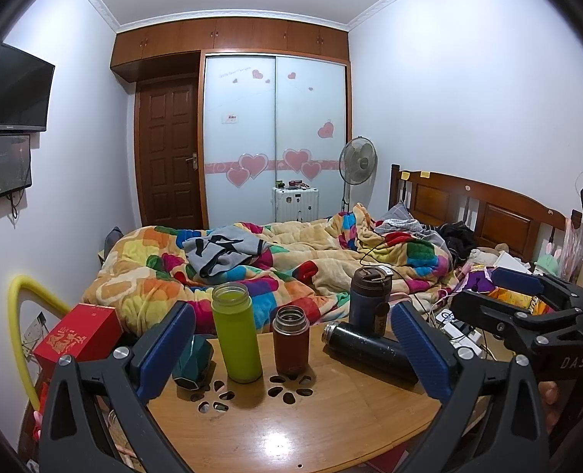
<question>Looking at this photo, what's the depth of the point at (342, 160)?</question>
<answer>183.9 centimetres</answer>
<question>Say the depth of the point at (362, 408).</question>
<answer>29.2 centimetres</answer>
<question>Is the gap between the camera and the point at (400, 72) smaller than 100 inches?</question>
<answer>yes</answer>
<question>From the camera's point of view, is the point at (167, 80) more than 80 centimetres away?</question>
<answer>yes</answer>
